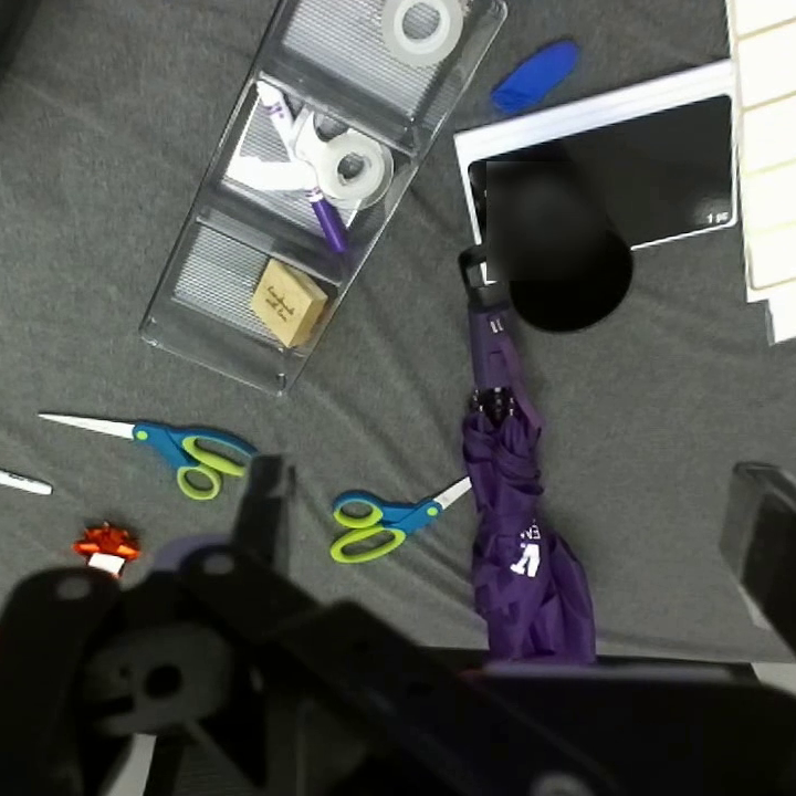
Q1. How far is the small wooden block at (291, 300) from me, looking through this camera? Measure in meters. Format: JSON
A1. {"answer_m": 0.630}

Q2. In this image, is the small wooden block at (291, 300) narrower than 0.02 m? Format: JSON
A2. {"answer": false}

